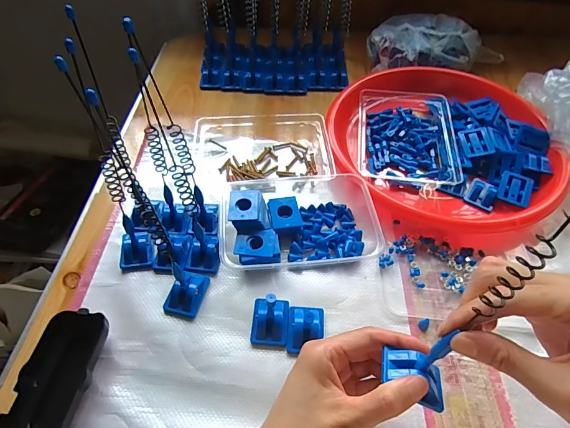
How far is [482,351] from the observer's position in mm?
212

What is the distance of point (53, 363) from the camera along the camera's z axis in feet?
1.04

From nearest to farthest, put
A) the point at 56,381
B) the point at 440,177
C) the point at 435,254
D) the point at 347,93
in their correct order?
the point at 56,381
the point at 435,254
the point at 440,177
the point at 347,93

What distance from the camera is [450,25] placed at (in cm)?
60.9

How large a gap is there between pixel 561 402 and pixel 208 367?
25.9cm

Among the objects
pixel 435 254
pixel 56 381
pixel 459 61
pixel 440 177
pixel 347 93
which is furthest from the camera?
pixel 459 61

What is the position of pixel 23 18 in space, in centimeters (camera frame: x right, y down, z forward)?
(-62.4, -46.5, 86.4)

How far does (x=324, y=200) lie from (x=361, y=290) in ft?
0.42

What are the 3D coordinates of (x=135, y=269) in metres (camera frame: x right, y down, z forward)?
(-0.160, 0.059, 0.389)

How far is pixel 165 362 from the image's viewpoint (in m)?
0.33

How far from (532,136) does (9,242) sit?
3.410 ft

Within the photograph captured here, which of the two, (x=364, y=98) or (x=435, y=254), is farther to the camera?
(x=364, y=98)

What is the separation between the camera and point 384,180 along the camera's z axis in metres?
0.46

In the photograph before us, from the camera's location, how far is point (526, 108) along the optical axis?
0.51 m

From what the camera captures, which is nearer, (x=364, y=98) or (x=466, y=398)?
(x=466, y=398)

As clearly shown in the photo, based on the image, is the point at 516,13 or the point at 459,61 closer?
the point at 459,61

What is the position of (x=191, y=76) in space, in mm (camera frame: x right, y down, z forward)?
(-158, -233, 613)

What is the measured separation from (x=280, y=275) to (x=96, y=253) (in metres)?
0.20

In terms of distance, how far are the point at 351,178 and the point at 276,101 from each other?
0.23 m

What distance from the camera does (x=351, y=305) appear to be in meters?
0.37

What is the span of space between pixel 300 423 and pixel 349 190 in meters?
0.26

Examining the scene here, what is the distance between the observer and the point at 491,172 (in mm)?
468

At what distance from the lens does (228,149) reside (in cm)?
50.3
